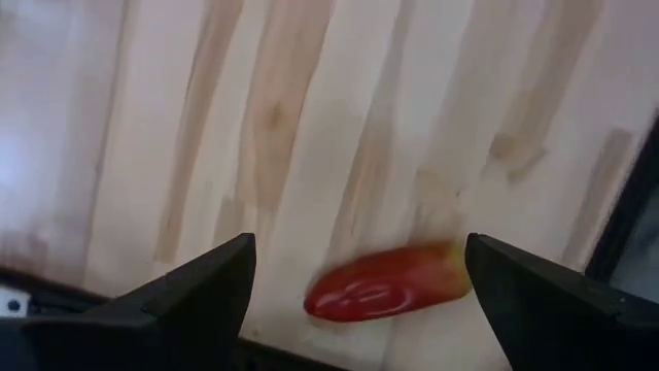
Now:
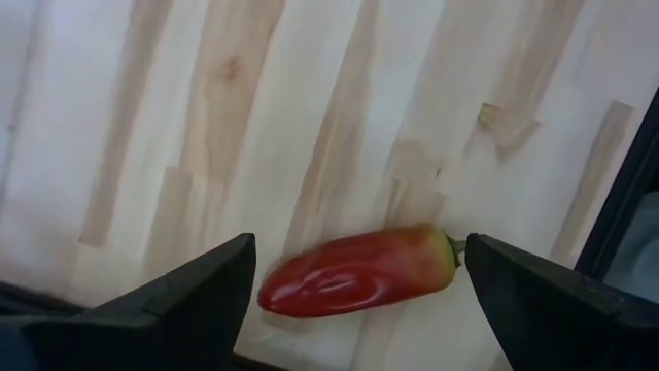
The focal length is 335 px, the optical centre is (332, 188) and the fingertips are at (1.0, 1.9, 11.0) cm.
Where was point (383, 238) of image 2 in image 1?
[409, 253]
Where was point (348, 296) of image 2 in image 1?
[383, 304]
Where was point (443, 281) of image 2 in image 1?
[461, 290]
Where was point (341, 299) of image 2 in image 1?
[377, 306]
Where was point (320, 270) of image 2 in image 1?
[358, 281]
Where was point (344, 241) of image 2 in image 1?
[376, 256]
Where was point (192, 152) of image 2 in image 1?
[243, 186]
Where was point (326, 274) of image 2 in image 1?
[364, 285]
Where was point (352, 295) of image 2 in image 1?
[386, 303]
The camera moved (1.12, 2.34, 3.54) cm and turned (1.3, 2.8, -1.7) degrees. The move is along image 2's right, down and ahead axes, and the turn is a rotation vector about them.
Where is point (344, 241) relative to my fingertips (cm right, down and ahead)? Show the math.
Same point in image 1: (376, 256)
Lens distortion: small
Corrected for the turn = (376, 256) rotated by (-1.3, -2.8, 1.7) degrees = (357, 265)
Parallax in y = 265 − 241 = 24 px
Pixels from centre = 265 − 188 = 77 px
Depth = (focal length × move down − pixels from centre × move ahead) ÷ parallax = (335 × 2.34 − 77 × 3.54) ÷ 24 = (783.9 − 272.58) ÷ 24 = 511.32 ÷ 24 = 21.3 cm
Right of the camera = (x − centre x) × depth ÷ focal length = (344 − 332) × 21.3 ÷ 335 = 0.8 cm
Down from the camera = (y − centre y) × depth ÷ focal length = (241 − 188) × 21.3 ÷ 335 = 3.4 cm
Offset = (right, down, depth) − fingertips = (0.8, 3.4, 21.3) − (1.0, 1.9, 11.0) = (-0.2, 1.5, 10.3) cm
Between the fingers? no
